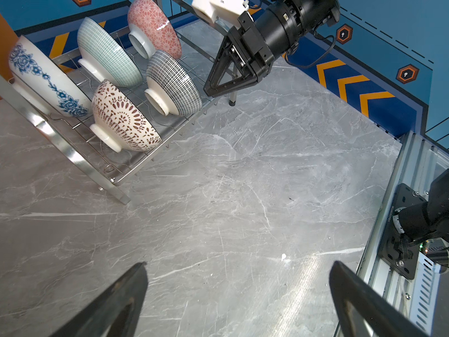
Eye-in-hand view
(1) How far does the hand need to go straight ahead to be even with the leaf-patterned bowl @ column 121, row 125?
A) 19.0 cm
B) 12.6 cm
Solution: A) 19.0 cm
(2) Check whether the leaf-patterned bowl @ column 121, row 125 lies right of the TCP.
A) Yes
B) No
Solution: B) No
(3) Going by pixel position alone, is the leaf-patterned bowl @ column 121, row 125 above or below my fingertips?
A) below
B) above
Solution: B) above
